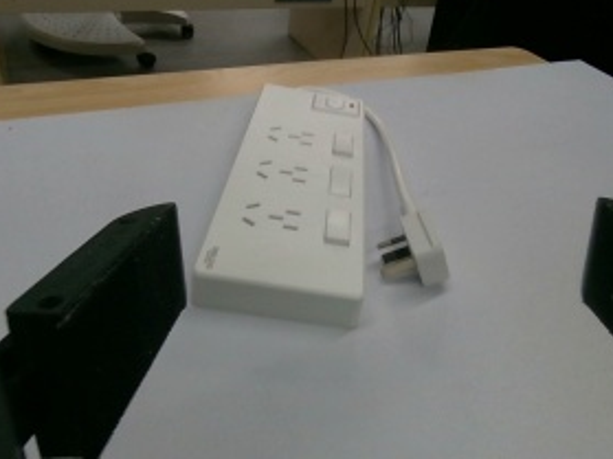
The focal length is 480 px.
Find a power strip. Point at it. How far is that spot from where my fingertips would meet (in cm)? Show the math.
Where the fingertips would meet: at (375, 227), depth ≈ 11.4 cm
Power strip: at (293, 205), depth ≈ 28.1 cm
Forward = object depth − fingertip depth = 28.1 − 11.4 = 16.7 cm
Right of the fingertips ≈ -3.4 cm
Down from the fingertips ≈ -0.2 cm
Total distance = √(forward² + right² + down²) = √(16.7² + (-3.4)² + (-0.2)²) = 17.0 cm
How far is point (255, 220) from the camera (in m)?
0.266
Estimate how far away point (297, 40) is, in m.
2.298
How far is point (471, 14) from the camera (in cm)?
136.1
